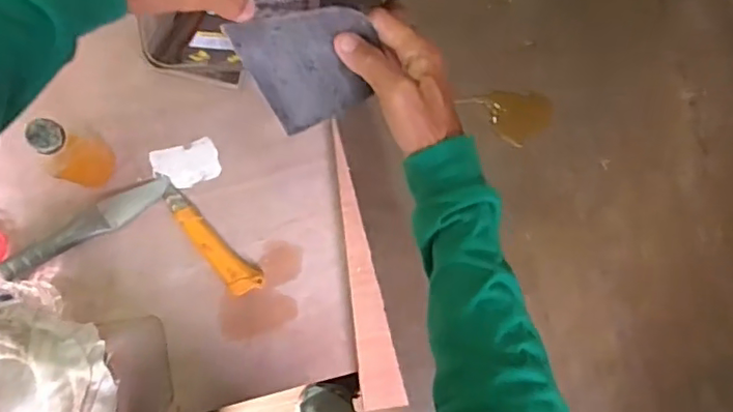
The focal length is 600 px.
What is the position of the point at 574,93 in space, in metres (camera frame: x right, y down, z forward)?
(0.262, -0.141, 0.769)

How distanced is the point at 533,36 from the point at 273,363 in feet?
1.707

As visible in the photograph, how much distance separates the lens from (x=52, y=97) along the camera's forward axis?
665mm

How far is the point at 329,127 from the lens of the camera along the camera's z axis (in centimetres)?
72.3

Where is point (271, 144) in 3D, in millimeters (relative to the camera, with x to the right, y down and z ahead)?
(-116, -75, 730)

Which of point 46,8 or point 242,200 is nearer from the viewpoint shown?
point 46,8

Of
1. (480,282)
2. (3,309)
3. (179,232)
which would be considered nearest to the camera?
(480,282)

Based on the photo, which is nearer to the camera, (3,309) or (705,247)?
(3,309)

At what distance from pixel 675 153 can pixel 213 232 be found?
581mm

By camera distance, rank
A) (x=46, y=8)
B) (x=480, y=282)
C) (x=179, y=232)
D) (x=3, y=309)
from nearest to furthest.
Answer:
(x=46, y=8)
(x=480, y=282)
(x=3, y=309)
(x=179, y=232)

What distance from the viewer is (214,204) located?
72.1 centimetres

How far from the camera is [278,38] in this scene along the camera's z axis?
420mm

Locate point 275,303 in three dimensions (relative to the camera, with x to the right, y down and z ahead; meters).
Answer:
(-0.109, 0.117, 0.719)

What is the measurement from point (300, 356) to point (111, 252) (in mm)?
251

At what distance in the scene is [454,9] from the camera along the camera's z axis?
2.451 ft

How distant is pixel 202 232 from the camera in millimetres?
698

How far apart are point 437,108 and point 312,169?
1.087ft

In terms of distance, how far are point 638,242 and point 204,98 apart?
56.4cm

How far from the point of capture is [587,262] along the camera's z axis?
2.468 ft

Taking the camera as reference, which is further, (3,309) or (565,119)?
(565,119)

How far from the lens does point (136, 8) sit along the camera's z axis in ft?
1.110

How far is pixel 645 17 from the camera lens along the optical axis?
78.0 centimetres

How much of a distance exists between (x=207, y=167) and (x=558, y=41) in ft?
1.529
